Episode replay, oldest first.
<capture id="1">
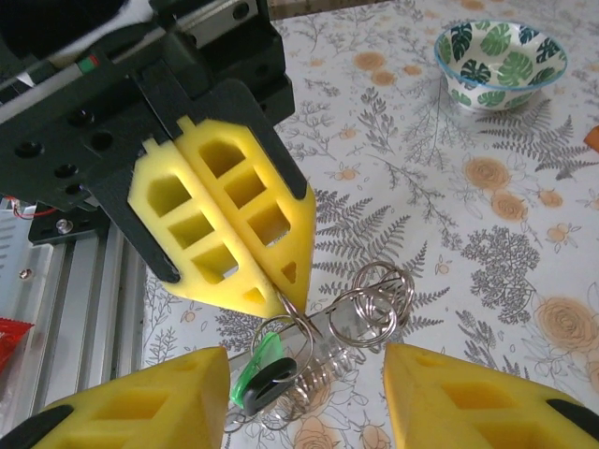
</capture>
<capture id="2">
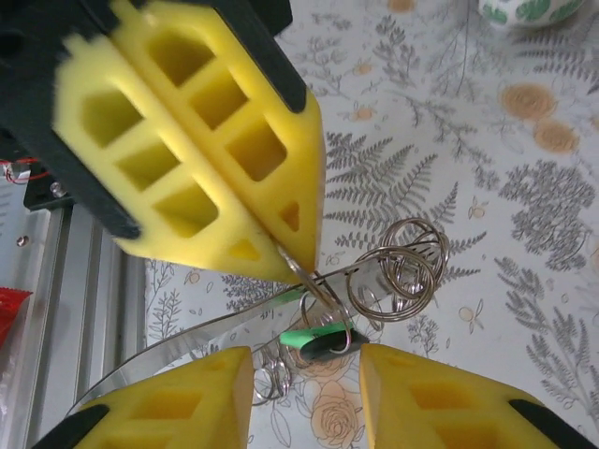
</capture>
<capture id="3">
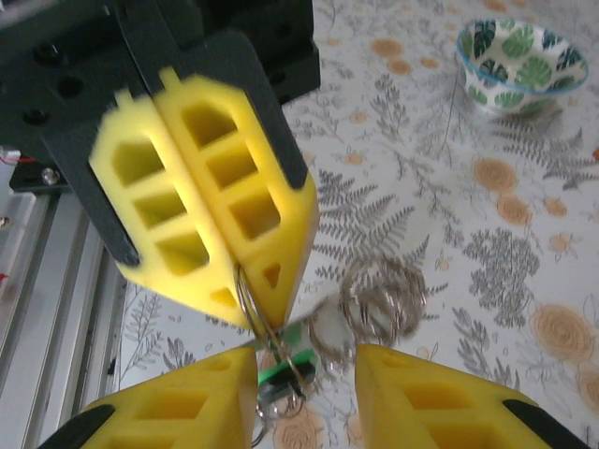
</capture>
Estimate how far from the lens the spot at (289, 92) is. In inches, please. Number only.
5.4

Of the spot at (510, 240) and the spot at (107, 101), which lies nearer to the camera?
spot at (107, 101)

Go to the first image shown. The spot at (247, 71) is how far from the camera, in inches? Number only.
5.3

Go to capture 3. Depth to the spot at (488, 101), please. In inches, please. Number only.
14.0

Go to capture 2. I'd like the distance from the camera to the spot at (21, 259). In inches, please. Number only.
11.4

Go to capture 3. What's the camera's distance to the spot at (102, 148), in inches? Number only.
3.2

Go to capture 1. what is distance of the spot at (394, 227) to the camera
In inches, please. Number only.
12.5

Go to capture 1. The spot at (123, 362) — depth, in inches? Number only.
10.7

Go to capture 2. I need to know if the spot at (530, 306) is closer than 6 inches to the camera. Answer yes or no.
no

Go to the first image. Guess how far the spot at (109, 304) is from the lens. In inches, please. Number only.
11.7

